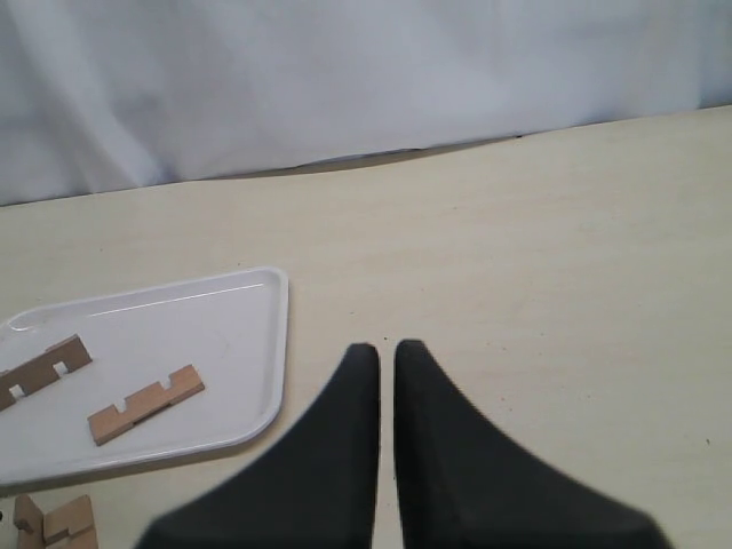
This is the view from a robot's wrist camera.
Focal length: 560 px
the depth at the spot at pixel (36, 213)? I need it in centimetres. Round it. 65
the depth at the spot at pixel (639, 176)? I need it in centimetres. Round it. 55
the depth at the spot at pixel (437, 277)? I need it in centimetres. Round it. 45
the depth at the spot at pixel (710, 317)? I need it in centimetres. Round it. 38
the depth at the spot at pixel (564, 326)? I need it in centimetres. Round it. 38
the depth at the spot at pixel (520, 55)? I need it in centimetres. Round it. 62
